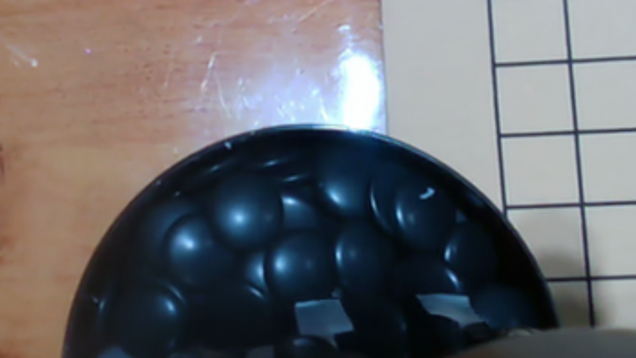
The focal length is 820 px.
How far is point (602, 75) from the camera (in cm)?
26.2
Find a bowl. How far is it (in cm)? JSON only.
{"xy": [187, 258], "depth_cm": 22.8}
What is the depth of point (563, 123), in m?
0.262
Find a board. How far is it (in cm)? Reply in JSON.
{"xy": [629, 41], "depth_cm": 26.3}
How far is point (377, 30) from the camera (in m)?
0.267
